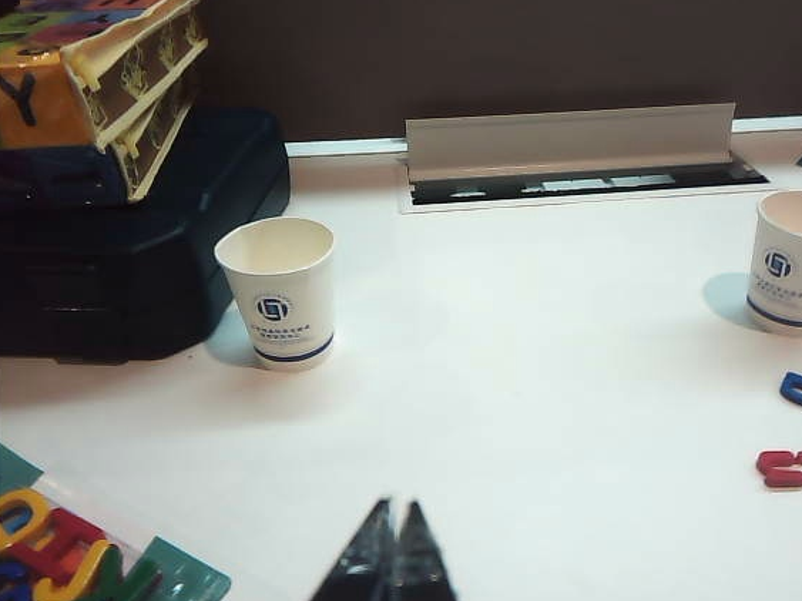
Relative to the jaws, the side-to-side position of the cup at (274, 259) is 12.0 cm to the left.
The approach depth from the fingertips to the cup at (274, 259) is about 32.2 cm.
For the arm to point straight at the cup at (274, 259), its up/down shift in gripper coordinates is 12.9 cm down.
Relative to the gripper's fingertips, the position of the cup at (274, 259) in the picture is higher.
